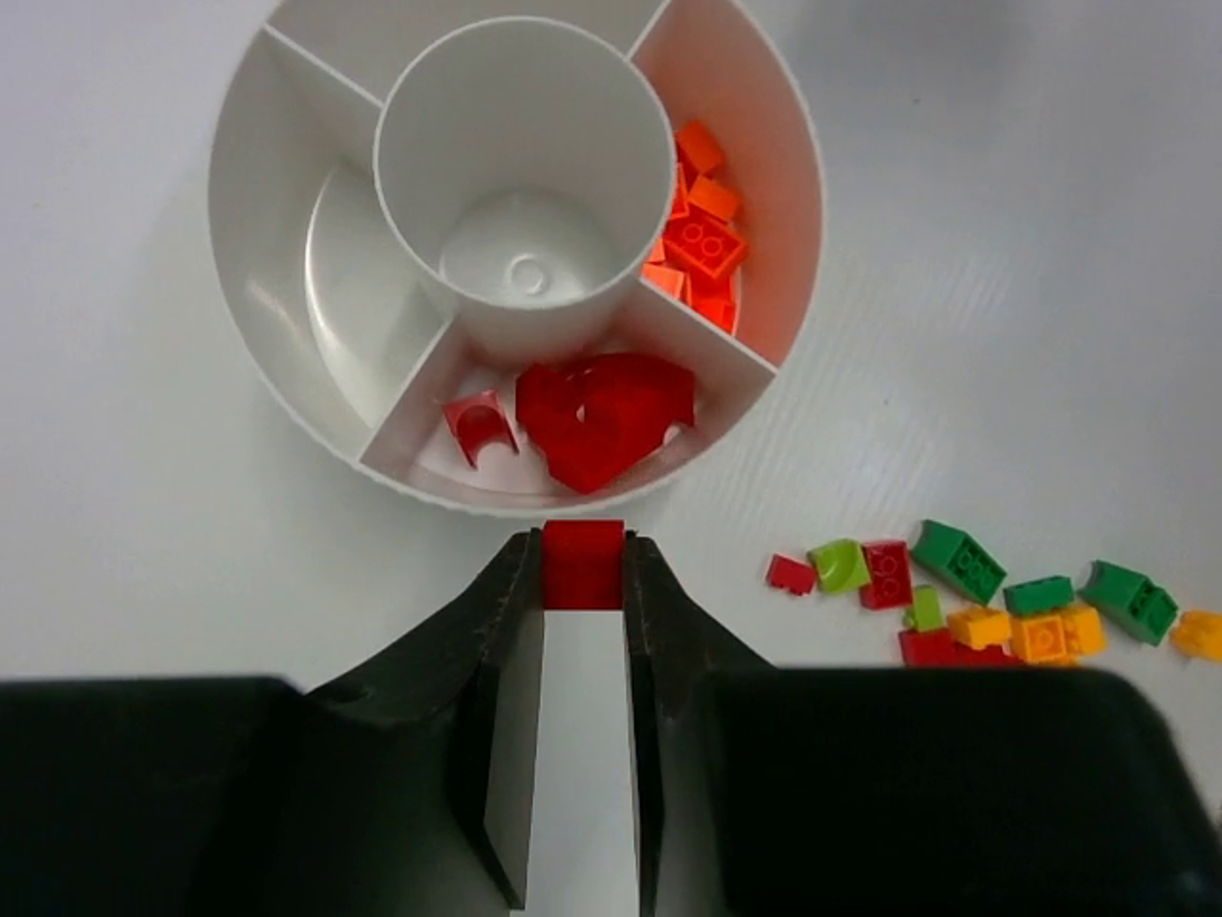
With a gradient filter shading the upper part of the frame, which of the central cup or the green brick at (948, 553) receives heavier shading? the central cup
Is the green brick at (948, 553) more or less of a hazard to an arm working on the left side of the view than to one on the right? less
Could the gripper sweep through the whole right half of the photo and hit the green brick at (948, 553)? yes
